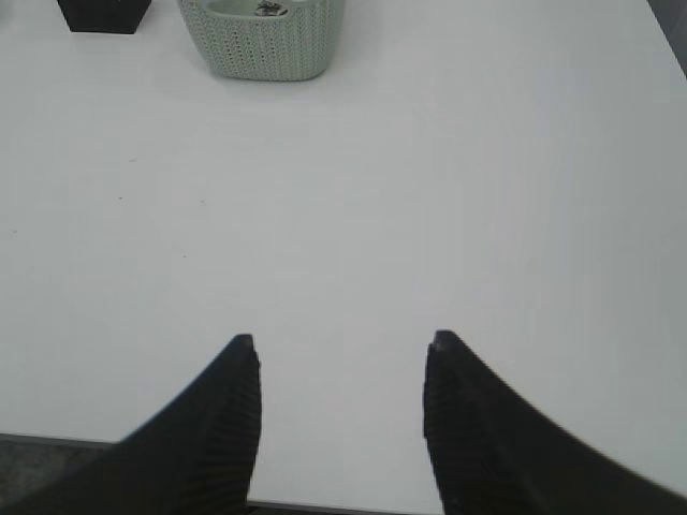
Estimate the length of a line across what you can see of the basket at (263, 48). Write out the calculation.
Physical size ≈ 13.3 cm
Edges: (193, 40), (336, 40)
Size in pixels = 336 − 193 = 143 px
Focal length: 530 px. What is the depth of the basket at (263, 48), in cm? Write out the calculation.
Distance from the camera = focal length × physical size / size in pixels = 530 × 13.3 / 143 = 49.3 cm
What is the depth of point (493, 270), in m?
0.392
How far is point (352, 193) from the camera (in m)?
0.437
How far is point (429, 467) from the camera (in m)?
0.311
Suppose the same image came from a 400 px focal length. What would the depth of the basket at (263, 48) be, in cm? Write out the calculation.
Distance from the camera = focal length × physical size / size in pixels = 400 × 13.3 / 143 = 37.2 cm
